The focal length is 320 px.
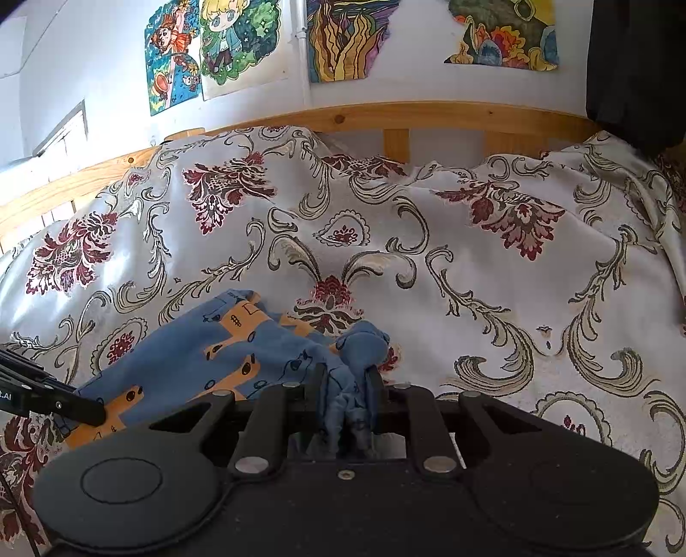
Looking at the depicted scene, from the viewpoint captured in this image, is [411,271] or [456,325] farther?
[411,271]

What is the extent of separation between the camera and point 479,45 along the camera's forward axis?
449 mm

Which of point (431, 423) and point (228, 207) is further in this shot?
point (228, 207)

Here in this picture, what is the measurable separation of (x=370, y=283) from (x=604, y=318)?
0.220 m

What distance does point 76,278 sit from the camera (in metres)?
0.310

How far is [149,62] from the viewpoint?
65.6 centimetres

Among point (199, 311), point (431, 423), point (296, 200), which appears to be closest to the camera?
point (431, 423)

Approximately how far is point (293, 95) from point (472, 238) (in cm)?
57.1

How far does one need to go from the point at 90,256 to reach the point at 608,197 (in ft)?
2.132

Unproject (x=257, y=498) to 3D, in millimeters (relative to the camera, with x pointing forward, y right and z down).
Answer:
(46, -16, 35)

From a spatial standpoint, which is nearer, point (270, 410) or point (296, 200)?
point (270, 410)

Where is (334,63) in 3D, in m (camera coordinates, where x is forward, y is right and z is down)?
(0.558, -0.027, -0.504)

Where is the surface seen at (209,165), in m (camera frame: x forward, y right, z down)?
(0.465, -0.228, -0.217)

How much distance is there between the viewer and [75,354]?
25.0cm

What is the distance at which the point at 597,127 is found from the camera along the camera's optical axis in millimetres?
386

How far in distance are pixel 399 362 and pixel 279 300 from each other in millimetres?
152

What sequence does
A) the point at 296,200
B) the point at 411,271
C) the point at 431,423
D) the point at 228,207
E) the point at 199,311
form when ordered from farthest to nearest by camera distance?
the point at 296,200
the point at 228,207
the point at 411,271
the point at 199,311
the point at 431,423

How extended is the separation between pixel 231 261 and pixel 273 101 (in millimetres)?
501

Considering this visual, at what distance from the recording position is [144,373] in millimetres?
201

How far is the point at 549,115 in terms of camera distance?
16.71 inches

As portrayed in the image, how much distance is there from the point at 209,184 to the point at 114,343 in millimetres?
255

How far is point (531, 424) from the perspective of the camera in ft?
0.221

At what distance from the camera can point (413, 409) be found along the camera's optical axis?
0.082 metres
